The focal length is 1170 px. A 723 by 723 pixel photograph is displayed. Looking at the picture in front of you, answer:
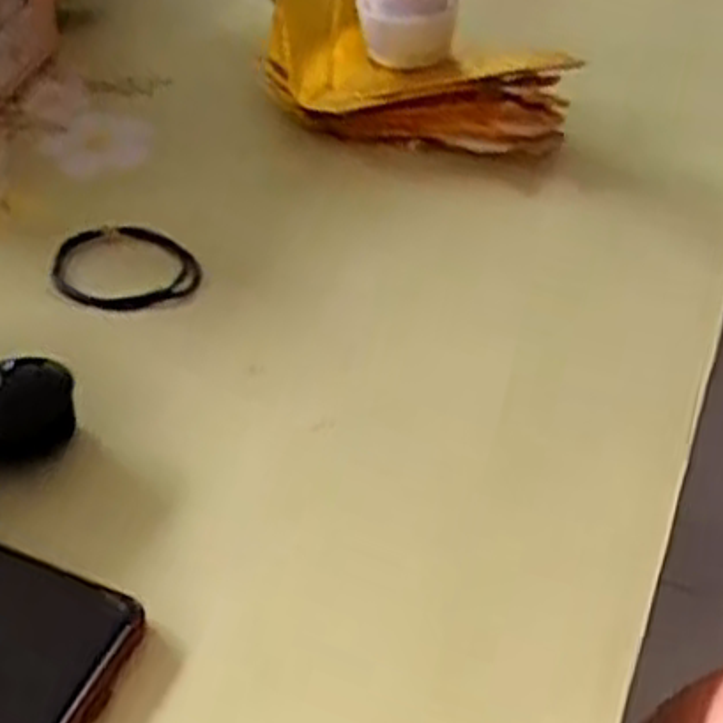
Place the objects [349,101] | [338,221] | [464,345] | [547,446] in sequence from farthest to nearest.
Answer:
[547,446] > [464,345] > [338,221] > [349,101]

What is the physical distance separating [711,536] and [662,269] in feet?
2.824

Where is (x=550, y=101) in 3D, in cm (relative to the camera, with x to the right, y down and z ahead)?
(9.7, -13.3, 60.5)

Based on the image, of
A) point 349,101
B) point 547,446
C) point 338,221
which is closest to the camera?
point 349,101

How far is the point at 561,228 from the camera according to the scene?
642 mm

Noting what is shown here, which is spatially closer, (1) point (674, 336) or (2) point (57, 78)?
(2) point (57, 78)

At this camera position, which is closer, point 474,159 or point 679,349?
point 474,159

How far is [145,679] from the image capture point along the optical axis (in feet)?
1.260

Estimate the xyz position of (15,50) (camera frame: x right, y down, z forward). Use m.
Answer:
(-0.176, -0.157, 0.609)

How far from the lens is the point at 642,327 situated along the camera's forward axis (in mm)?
741

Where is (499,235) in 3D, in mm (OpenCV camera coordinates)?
(77, -70, 653)

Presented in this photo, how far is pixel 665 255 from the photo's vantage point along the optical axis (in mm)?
679

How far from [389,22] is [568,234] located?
0.487 feet

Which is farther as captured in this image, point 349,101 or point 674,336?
point 674,336

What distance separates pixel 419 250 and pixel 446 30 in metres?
0.127

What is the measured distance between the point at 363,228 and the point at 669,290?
7.66 inches

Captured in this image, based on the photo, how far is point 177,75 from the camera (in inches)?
25.78

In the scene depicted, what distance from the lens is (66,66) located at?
0.651 m

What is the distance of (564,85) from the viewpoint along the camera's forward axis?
0.596 meters

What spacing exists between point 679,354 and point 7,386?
48.4 centimetres

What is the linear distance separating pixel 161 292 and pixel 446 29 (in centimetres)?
20.9

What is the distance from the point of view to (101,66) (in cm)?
67.9

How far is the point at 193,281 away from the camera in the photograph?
526 millimetres
